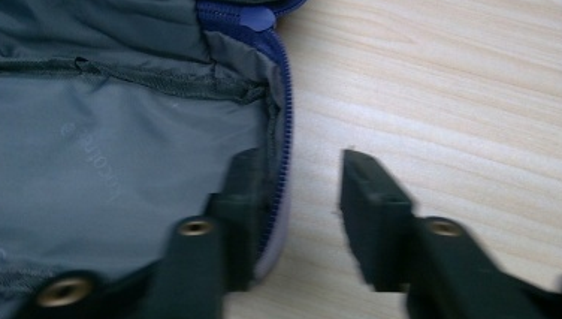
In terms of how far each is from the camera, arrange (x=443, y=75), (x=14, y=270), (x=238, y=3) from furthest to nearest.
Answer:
(x=443, y=75)
(x=238, y=3)
(x=14, y=270)

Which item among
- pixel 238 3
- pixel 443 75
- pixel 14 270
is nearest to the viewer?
pixel 14 270

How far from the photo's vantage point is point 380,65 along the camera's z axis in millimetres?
169

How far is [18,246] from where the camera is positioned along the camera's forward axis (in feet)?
0.360

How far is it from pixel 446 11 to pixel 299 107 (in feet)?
0.347

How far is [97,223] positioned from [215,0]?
0.328 ft

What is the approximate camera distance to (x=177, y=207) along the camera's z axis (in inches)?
4.54

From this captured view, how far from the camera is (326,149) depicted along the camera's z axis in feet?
0.493

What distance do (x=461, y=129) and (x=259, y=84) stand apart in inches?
3.87

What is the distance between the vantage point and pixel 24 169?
0.415ft

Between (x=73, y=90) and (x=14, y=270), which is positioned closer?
(x=14, y=270)

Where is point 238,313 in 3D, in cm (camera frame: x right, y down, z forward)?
(-1.6, 5.9, 12.4)

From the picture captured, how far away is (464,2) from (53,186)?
22.7 centimetres

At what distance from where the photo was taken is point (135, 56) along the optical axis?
15.0 centimetres

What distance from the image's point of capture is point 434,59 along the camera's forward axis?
171 mm

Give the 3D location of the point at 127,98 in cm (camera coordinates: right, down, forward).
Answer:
(-6.9, -2.8, 14.4)

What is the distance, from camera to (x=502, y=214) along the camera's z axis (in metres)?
0.142

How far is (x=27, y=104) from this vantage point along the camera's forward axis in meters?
0.144

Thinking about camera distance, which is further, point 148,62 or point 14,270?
point 148,62

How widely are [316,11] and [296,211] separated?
11.4 cm

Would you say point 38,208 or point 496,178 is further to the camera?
point 496,178

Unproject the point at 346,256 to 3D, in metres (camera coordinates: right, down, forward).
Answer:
(0.026, 0.040, 0.133)

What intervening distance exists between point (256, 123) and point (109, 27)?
0.087 m
